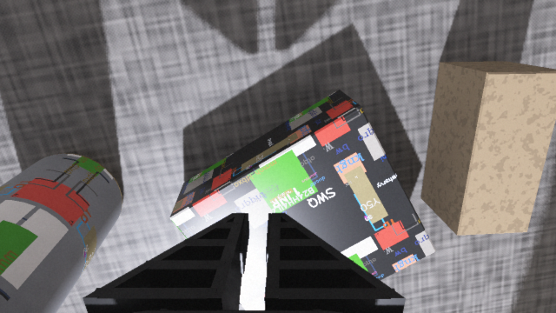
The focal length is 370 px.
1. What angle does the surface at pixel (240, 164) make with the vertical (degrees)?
0
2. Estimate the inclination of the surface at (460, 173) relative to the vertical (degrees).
0
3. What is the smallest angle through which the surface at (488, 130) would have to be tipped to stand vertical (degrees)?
90
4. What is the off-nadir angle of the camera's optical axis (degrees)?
20
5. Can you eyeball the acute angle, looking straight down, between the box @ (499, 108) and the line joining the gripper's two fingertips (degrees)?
90
